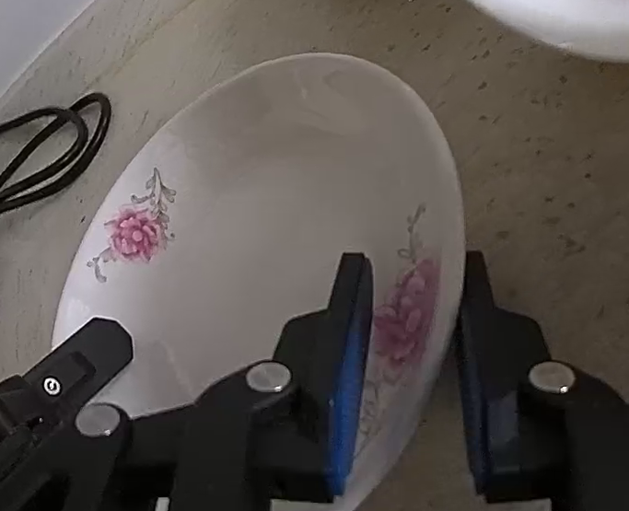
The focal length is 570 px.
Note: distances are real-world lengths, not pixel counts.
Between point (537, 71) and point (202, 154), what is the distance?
0.108 meters

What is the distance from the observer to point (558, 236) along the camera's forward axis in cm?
11.6

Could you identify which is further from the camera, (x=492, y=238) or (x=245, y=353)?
(x=245, y=353)

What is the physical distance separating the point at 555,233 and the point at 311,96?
8.1cm

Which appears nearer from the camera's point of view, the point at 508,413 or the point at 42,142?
the point at 508,413

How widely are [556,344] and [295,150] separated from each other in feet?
0.317

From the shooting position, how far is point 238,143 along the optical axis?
179mm

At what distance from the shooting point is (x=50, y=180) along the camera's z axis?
29.4 centimetres

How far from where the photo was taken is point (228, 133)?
0.586 ft

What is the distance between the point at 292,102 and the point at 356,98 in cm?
2.5

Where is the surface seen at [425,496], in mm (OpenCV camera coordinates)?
(21, 53, 112)

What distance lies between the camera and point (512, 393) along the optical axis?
0.261 feet

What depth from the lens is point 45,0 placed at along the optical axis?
29.6cm

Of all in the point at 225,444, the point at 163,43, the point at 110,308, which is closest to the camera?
the point at 225,444

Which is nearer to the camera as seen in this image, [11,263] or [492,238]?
[492,238]

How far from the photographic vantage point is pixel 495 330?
94 mm

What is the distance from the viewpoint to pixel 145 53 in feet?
0.988

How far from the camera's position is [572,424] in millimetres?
70

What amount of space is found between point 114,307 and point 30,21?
23.1 cm

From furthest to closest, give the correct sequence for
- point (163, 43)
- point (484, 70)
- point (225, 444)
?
point (163, 43), point (484, 70), point (225, 444)

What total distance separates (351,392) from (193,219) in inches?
4.36

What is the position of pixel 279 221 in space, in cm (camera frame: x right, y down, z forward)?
(-1.0, -1.0, 16.8)

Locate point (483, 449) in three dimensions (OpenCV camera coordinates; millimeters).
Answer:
(23, 29, 76)
